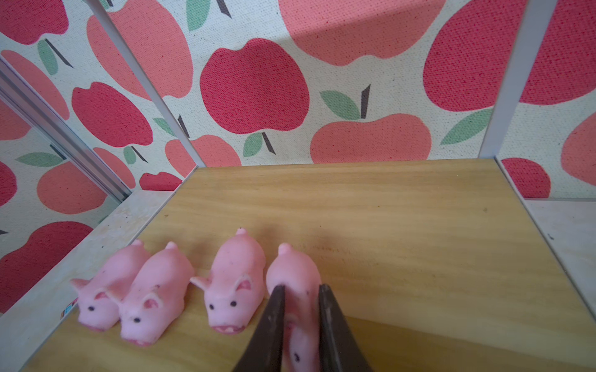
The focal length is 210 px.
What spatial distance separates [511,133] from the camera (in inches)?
10.93

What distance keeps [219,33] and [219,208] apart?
24.2 cm

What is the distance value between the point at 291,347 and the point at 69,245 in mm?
712

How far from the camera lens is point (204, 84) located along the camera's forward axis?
343mm

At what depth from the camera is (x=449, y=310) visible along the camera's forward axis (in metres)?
0.098

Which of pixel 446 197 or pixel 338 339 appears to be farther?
pixel 446 197

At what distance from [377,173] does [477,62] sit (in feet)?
0.657

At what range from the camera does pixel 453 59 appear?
246 mm

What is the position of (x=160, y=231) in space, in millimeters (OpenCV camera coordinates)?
(-126, 46, 186)

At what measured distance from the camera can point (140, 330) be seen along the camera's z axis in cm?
10.9

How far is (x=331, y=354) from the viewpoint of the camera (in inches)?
2.42

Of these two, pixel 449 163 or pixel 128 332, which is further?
pixel 449 163

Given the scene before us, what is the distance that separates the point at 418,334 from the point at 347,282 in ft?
0.123

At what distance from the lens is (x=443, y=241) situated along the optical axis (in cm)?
12.2

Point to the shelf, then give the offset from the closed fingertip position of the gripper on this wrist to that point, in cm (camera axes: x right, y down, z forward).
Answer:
[386,219], offset (5.9, -2.4, 4.6)

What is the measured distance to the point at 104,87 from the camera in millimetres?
394

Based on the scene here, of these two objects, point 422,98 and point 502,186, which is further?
point 422,98

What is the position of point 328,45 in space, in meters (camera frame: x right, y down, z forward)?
(0.035, -0.159, 0.268)
